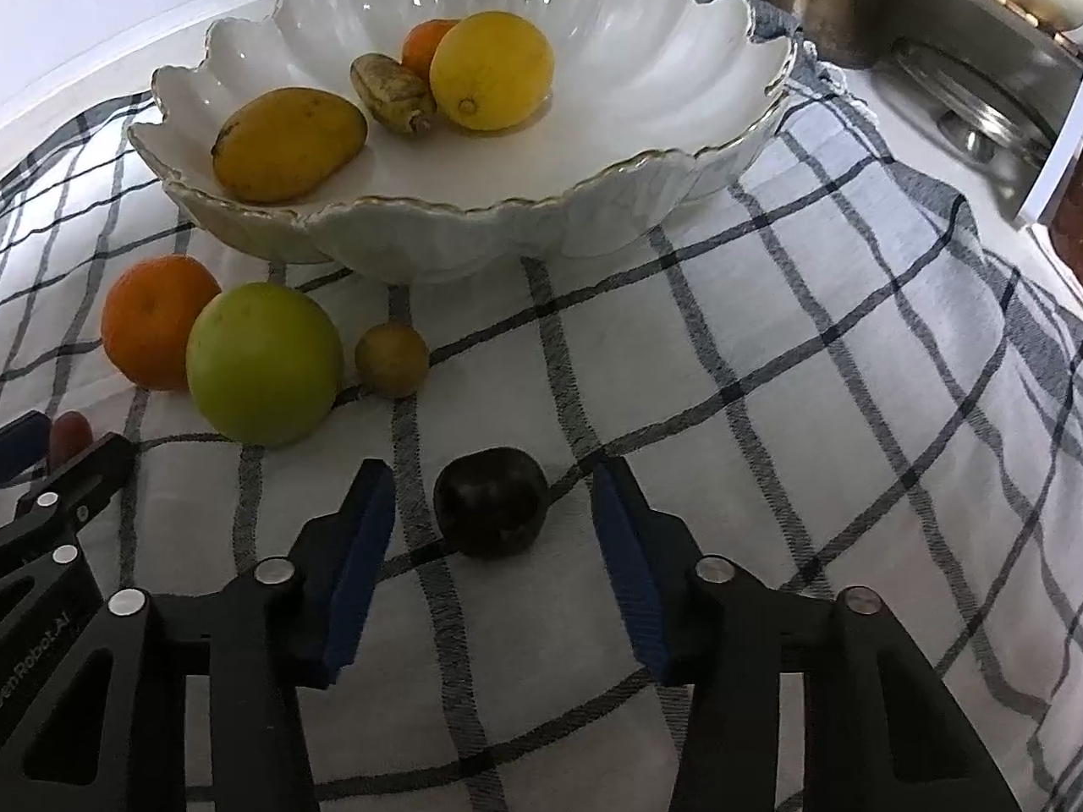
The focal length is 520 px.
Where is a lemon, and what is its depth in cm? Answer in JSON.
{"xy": [492, 70], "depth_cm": 20.1}
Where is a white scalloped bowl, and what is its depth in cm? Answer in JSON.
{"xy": [665, 93], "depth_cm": 23.4}
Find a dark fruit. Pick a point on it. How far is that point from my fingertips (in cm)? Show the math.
Where the fingertips would meet: pixel (497, 477), depth ≈ 12.9 cm
Dark fruit: pixel (492, 498), depth ≈ 12.1 cm
Ahead = object depth - fingertip depth = 12.1 - 12.9 = -0.8 cm
Right of the fingertips ≈ -0.1 cm
Down from the fingertips ≈ 0.3 cm
Straight-line distance = √(ahead² + right² + down²) = √((-0.8)² + (-0.1)² + 0.3²) = 0.9 cm
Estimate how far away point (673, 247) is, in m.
0.194
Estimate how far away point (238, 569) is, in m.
0.127
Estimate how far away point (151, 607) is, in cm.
6.1
